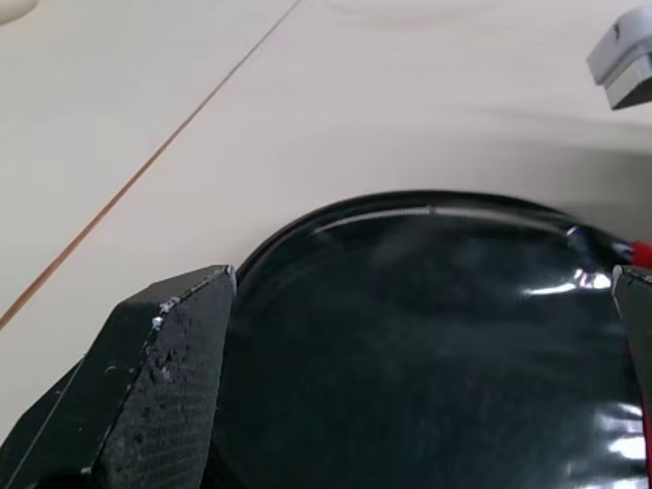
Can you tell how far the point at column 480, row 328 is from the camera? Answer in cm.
23.1
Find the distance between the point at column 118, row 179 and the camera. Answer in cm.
33.7
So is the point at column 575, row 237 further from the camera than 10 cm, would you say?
yes
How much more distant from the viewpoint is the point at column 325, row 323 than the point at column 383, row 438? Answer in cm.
4.0
